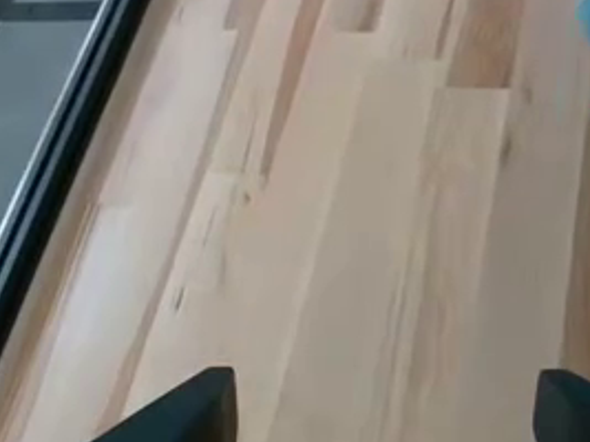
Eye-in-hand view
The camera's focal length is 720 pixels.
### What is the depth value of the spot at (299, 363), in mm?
372 millimetres

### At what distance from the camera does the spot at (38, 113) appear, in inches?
75 inches

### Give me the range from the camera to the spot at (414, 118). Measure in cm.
43 centimetres

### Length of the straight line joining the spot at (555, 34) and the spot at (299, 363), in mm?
246 millimetres

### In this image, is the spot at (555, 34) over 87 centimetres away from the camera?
Nope

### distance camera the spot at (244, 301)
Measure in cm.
40 centimetres

